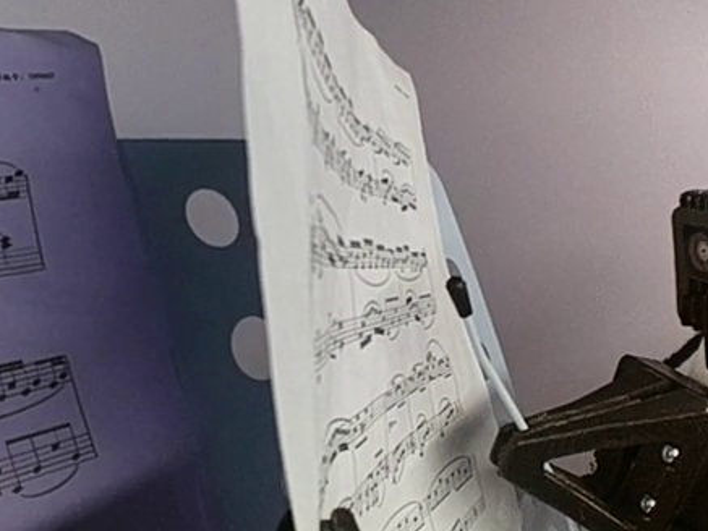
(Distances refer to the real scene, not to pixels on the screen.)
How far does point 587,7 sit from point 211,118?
0.50m

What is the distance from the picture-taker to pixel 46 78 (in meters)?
0.14

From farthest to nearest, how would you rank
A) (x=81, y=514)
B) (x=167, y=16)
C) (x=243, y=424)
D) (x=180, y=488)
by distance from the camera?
(x=167, y=16) > (x=243, y=424) > (x=180, y=488) > (x=81, y=514)

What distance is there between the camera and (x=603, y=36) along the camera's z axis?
0.57 m

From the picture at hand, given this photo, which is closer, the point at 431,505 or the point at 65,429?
the point at 65,429

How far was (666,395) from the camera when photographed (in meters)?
0.18

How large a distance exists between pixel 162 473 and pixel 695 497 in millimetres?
194

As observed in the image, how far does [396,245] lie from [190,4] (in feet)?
2.07

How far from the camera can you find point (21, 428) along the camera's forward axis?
105 millimetres

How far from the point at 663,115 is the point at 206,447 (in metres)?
0.62

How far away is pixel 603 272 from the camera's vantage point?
2.110ft

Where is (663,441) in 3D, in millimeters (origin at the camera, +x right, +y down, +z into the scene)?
(111, 63, 168)

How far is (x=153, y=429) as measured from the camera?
130mm

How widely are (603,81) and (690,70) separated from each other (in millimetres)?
110

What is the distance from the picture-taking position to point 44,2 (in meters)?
0.48

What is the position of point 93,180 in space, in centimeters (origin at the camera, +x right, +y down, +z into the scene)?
(-7.4, -2.4, 14.1)

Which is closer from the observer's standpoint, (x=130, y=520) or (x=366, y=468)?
(x=130, y=520)

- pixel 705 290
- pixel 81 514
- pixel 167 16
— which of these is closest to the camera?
pixel 81 514

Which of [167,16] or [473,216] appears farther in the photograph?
[473,216]

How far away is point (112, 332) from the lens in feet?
0.43

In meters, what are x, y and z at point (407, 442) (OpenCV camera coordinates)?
(0.017, 0.055, 0.162)

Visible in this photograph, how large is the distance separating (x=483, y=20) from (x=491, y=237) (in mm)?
289

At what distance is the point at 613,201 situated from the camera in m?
0.62
